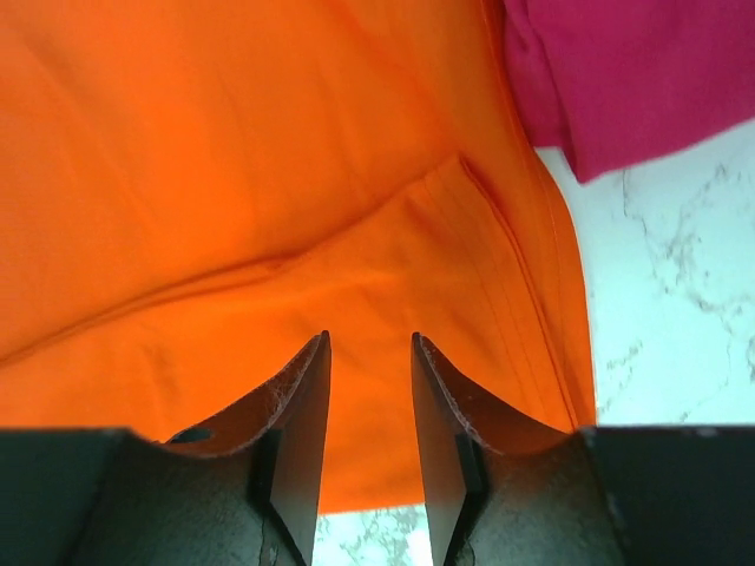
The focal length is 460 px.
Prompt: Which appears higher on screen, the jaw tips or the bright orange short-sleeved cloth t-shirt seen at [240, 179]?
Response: The bright orange short-sleeved cloth t-shirt seen at [240, 179]

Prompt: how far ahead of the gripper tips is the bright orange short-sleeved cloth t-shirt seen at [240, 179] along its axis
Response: 3.3 in

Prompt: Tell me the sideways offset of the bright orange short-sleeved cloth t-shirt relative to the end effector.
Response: Left by 2.2 in

